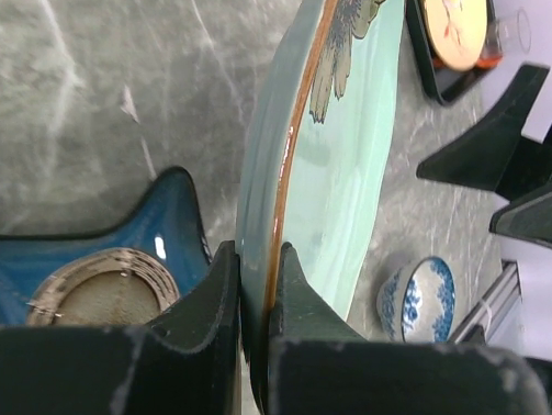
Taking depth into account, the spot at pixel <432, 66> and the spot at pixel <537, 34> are 25.7 centimeters apart.
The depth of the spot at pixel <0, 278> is 22.2 centimeters.
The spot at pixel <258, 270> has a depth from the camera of 11.0 centimeters.
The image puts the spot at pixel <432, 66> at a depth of 54.2 centimeters.
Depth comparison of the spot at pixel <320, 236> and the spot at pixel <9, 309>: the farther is the spot at pixel <9, 309>.
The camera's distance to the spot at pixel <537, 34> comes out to 65.9 centimeters.
